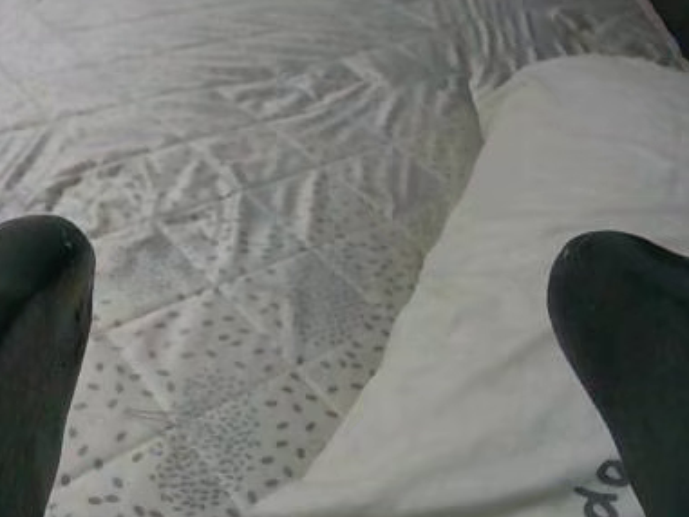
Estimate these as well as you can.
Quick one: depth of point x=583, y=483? 37.0 cm
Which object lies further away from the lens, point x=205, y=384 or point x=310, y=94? point x=310, y=94
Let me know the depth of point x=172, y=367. 52.0 cm
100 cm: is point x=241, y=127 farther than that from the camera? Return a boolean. false
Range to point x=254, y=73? 86.3 cm
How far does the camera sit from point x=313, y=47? 93.5 cm
